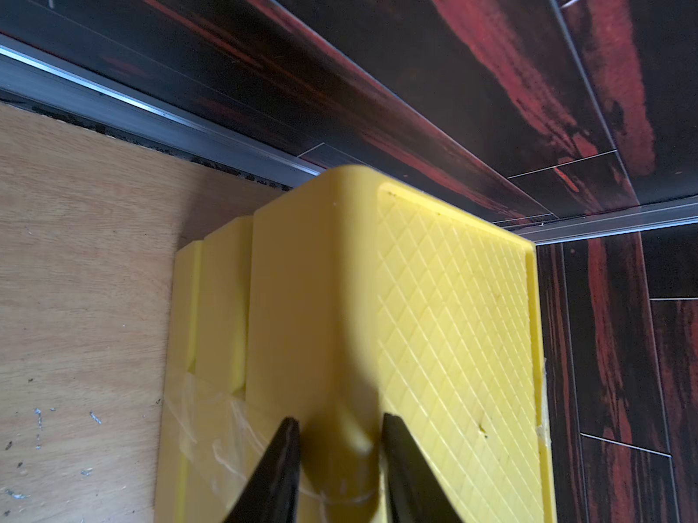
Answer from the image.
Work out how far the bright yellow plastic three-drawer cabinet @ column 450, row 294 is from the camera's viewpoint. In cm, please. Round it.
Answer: That's 14 centimeters.
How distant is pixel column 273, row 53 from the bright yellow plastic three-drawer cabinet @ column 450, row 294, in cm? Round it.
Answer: I get 19 centimeters.
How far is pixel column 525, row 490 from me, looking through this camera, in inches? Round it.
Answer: I'd estimate 7 inches.
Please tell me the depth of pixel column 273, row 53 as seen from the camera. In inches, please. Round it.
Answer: The depth is 8 inches.
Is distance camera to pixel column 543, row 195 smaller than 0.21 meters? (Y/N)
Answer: N
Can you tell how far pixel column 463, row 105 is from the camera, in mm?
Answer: Estimated at 252 millimeters.
